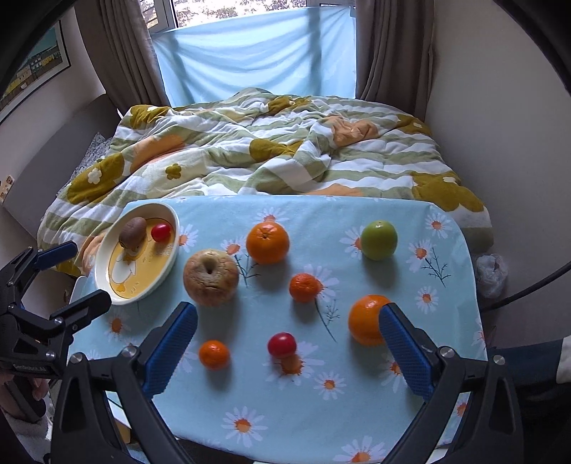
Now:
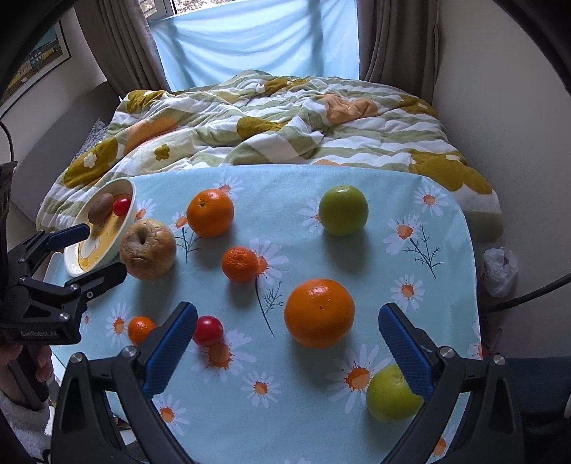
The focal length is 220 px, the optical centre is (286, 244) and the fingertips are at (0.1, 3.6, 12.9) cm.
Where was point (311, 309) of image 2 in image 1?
[370, 319]
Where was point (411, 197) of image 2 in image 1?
[423, 224]
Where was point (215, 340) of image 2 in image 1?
[290, 352]
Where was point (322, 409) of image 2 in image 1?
[377, 393]
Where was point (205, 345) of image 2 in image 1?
[281, 357]
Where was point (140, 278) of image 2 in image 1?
[209, 305]
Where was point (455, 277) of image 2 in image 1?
[460, 286]
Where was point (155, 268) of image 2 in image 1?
[226, 295]
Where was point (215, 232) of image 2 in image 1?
[274, 260]
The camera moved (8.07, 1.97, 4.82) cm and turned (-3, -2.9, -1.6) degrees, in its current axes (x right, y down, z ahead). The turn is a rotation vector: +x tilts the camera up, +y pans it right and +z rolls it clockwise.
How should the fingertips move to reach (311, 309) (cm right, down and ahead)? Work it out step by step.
Same point in image 1: (370, 319)
Lens distortion: too large to triangulate
Estimated depth ~ 15.9 cm
Right of the camera ~ 1.9 cm
Down from the camera ~ 4.9 cm
From the fingertips = (right, down, depth) - fingertips = (1.9, 4.9, 15.9) - (0.1, 3.6, 12.9) = (1.8, 1.3, 3.0) cm
Would the fingertips close on that exact spot? no
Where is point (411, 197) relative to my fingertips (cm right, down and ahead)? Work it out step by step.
Same point in image 1: (423, 224)
Lens distortion: too large to triangulate
Estimated depth ~ 25.7 cm
Right of the camera ~ 16.9 cm
Down from the camera ~ -6.2 cm
From the fingertips = (right, down, depth) - fingertips = (16.9, -6.2, 25.7) - (0.1, 3.6, 12.9) = (16.8, -9.8, 12.8) cm
Would the fingertips close on that exact spot? no
